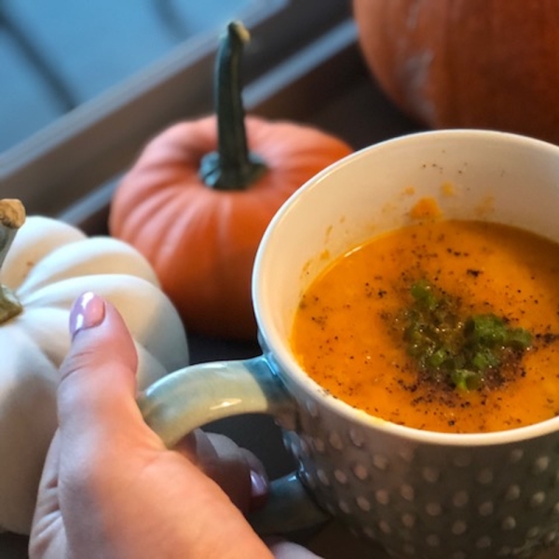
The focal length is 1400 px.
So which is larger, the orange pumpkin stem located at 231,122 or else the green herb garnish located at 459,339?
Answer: the orange pumpkin stem
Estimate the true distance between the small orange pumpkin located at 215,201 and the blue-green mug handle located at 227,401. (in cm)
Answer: 17.4 cm
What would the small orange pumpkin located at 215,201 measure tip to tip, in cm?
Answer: 11.9 cm
